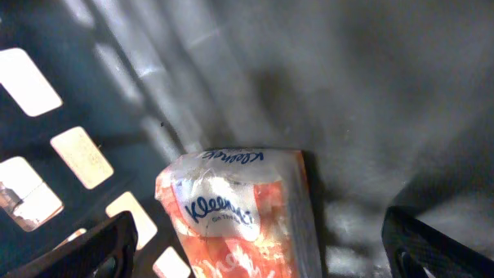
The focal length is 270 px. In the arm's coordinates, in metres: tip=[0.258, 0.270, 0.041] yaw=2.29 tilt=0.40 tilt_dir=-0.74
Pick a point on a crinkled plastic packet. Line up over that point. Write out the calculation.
Crinkled plastic packet: at (233, 191)
Going straight down, the gripper lands at: (259, 225)
Offset right in the picture ~ -0.008 m
Offset up in the picture ~ 0.017 m
Picture right, in the arm's axes = (cos(yaw), sin(yaw)) = (cos(2.29), sin(2.29)) = (-0.659, 0.752)
Picture up, in the arm's axes = (-sin(yaw), cos(yaw)) = (-0.752, -0.659)
Move = offset right * picture right + offset up * picture up = -0.008 * (-0.659, 0.752) + 0.017 * (-0.752, -0.659) = (-0.008, -0.017) m
New position = tip + move = (0.258, 0.270) + (-0.008, -0.017) = (0.250, 0.253) m
Length of the move = sqrt((-0.008)**2 + (-0.017)**2) = 0.019 m
Lined up before moving (within 0.02 m)? 0.019 < 0.02, so yes
